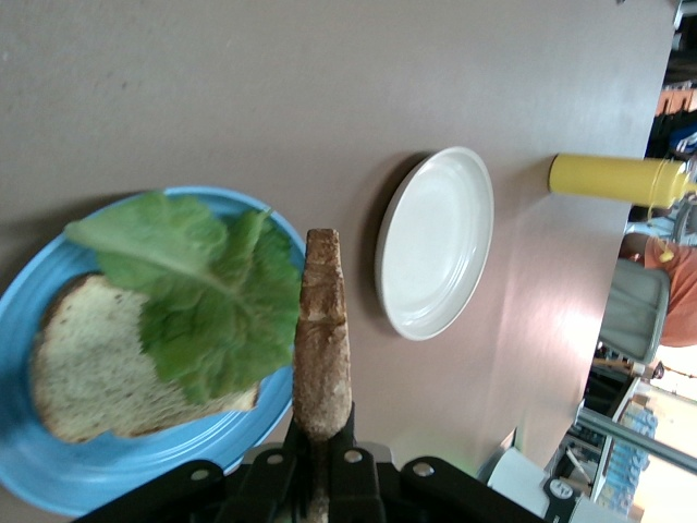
So how far away from us is point column 71, row 202 in this picture? Give it in inches. A rough figure will do.
8
Nearer to camera: point column 181, row 471, or point column 247, row 202?
point column 181, row 471
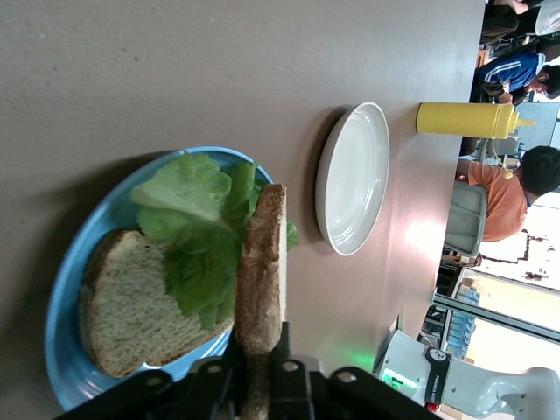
So how far away from us is point column 412, row 120 in this picture? Give it in inches. A rough figure will do.
26
Nearer to camera: point column 234, row 346, or point column 494, row 112?
point column 234, row 346
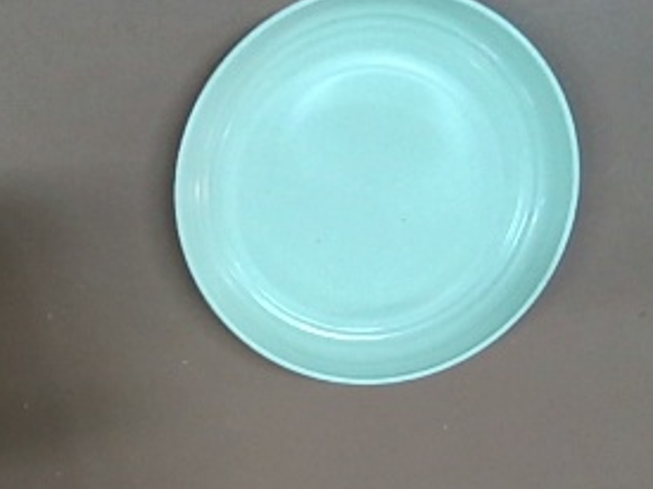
So how far away from us is point column 89, row 207 in this picture? Give it in inches. A rough figure will do.
19
